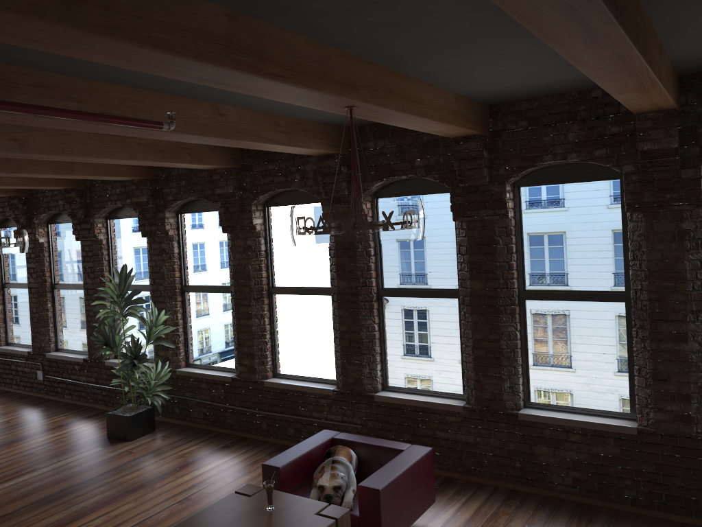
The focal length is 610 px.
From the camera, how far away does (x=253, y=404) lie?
7.03m

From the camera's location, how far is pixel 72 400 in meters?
9.00

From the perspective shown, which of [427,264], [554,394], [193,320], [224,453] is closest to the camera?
[554,394]

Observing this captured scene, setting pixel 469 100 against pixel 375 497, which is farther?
pixel 469 100

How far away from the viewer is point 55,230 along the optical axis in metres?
9.36

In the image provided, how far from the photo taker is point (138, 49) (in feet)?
7.42

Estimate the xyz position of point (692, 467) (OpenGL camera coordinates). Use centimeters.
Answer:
(260, -177, -462)

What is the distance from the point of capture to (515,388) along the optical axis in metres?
5.40

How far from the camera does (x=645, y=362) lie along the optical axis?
479 centimetres

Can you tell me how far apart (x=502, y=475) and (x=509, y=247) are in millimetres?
2051

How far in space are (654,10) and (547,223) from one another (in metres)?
2.55

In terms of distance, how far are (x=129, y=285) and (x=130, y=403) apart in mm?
2028

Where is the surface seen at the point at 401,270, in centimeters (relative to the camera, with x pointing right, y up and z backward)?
(51, -36, -612)

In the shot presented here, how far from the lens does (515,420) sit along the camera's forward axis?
17.6ft

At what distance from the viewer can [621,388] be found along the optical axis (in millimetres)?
5028

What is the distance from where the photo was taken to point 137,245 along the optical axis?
833cm

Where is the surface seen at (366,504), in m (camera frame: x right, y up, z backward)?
(0.11, -1.87, -4.22)

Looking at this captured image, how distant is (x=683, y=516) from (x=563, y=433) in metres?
1.02

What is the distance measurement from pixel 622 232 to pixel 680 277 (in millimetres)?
582

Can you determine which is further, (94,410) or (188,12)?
(94,410)

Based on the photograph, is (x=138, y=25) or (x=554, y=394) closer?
(x=138, y=25)

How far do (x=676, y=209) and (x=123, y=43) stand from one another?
4106mm

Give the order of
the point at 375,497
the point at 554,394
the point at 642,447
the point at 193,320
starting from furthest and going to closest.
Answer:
the point at 193,320, the point at 554,394, the point at 642,447, the point at 375,497
